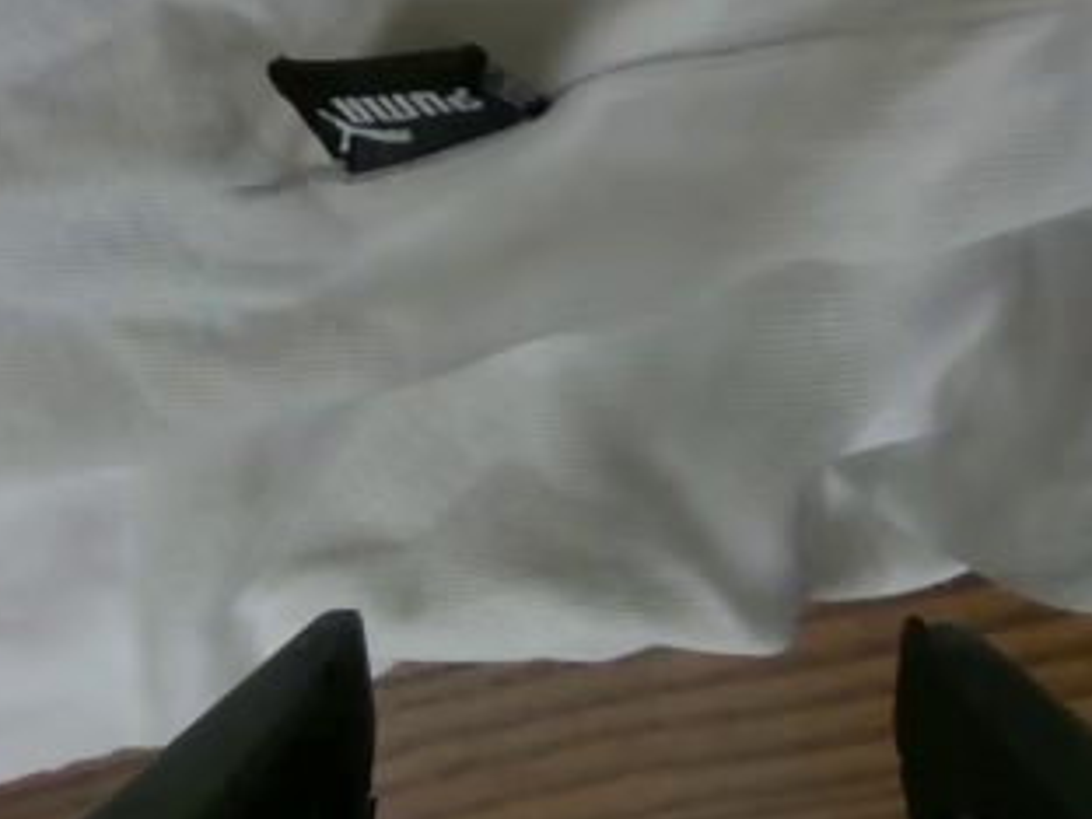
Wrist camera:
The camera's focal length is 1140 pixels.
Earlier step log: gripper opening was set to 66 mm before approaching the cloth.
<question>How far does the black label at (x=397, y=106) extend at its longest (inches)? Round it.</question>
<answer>1 inch</answer>
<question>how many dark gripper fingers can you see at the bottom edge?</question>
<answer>two</answer>
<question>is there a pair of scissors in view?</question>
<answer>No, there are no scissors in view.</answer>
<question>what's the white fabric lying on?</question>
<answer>The white fabric is lying on a brown wood-grain surface.</answer>
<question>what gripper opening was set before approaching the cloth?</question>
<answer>The gripper opening was set to 66 mm.</answer>
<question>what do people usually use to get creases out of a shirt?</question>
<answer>a clothes iron</answer>
